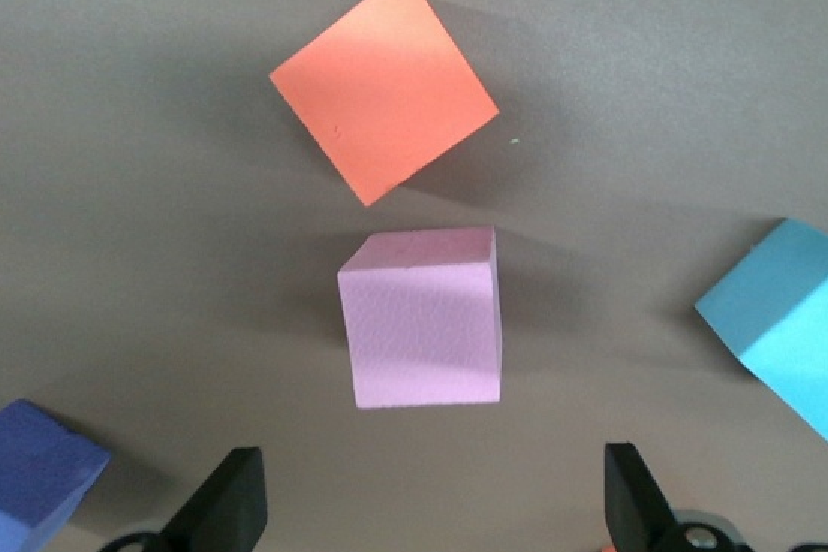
need to line the fingers up with the light blue block at (807, 313), which way, left or right?
(A) left
(B) right
Answer:
B
need to line the fingers up with the orange block at (385, 90), which way, left or right?
(A) right
(B) left
Answer:
B
Where is the purple block at (418, 290) relative to my fingertips, in my own frame?
(A) left: 1.0 centimeters, then up: 3.4 centimeters, then forward: 6.2 centimeters
(B) left: 1.0 centimeters, then down: 3.4 centimeters, then forward: 6.2 centimeters
Answer:
A
